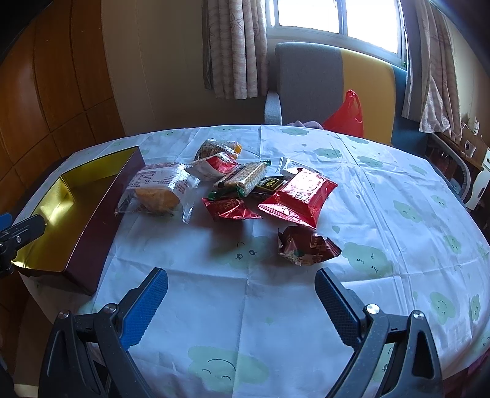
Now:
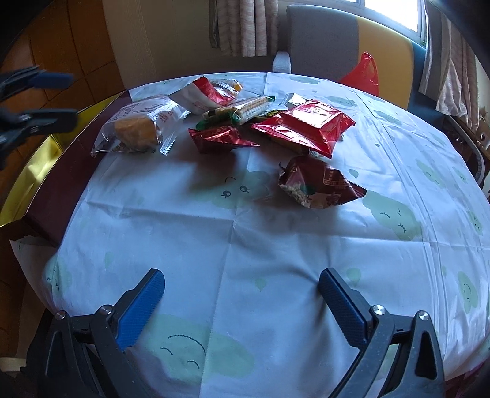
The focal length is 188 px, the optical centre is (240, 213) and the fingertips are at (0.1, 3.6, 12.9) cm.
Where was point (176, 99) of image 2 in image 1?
[191, 172]
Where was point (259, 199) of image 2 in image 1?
[263, 260]
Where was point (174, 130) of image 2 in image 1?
[189, 199]
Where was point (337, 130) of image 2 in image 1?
[322, 198]
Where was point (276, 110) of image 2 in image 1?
[273, 177]
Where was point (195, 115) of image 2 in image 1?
[204, 182]
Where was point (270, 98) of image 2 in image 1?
[266, 163]
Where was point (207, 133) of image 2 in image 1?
[219, 205]
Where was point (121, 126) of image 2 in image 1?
[143, 192]
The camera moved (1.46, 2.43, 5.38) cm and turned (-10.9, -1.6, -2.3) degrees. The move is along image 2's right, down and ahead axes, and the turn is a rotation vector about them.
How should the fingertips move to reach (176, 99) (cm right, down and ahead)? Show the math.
In image 1: (191, 172)
Lens distortion: too large to triangulate
Estimated depth ~ 16.7 cm
Right of the camera ~ -6.9 cm
Down from the camera ~ -12.3 cm
Offset = (right, down, depth) - fingertips = (-6.9, -12.3, 16.7) - (0.1, 3.6, 12.9) = (-7.0, -15.9, 3.8) cm
Is that point where the fingertips would close? no
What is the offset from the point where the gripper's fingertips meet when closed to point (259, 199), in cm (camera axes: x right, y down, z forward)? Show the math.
In image 1: (263, 260)
Lens distortion: too large to triangulate
Estimated depth ~ 14.4 cm
Right of the camera = (x - centre x) * depth / focal length = (259 - 240) * 14.4 / 188 = 1.5 cm
Down from the camera = (y - centre y) * depth / focal length = (199 - 213) * 14.4 / 188 = -1.1 cm
Offset = (right, down, depth) - fingertips = (1.5, -1.1, 14.4) - (0.1, 3.6, 12.9) = (1.4, -4.7, 1.5) cm
Is that point where the fingertips would close? no
